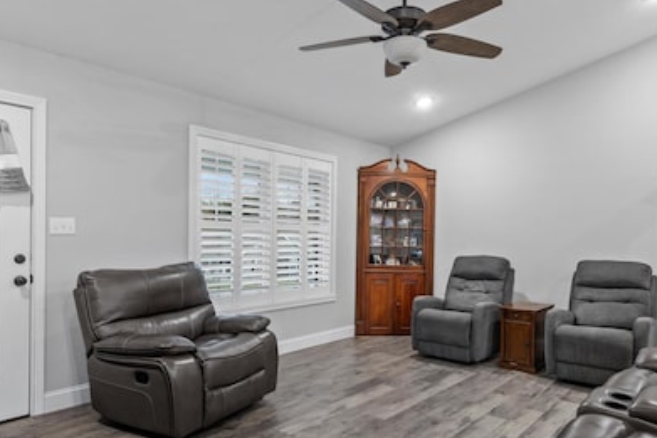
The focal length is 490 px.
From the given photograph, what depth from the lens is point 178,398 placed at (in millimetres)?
2868

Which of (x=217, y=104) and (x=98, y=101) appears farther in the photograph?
(x=217, y=104)

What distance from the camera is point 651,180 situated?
476cm

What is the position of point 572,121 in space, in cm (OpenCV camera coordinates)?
(267, -106, 528)

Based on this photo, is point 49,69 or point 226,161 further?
point 226,161

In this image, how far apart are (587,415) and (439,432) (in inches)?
48.1

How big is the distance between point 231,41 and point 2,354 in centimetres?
270

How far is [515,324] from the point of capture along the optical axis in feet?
15.1

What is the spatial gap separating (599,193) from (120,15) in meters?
4.67

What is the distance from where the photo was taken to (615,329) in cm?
410

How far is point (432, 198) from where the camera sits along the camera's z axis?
6.32m

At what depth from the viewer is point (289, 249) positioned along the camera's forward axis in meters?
5.34

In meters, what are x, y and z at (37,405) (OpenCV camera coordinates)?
(-2.01, 1.31, 3.47)

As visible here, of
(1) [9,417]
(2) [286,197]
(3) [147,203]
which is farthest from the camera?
(2) [286,197]

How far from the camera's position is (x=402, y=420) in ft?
10.7

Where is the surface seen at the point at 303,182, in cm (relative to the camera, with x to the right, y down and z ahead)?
(-27, -40, 551)

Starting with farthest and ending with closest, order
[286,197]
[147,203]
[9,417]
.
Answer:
[286,197] → [147,203] → [9,417]

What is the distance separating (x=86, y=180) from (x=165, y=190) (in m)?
0.65

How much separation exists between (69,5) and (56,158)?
1046 millimetres

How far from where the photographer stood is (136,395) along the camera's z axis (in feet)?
9.89

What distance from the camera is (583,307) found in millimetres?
4518

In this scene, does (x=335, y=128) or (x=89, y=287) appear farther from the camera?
(x=335, y=128)

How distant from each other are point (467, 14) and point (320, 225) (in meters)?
3.45
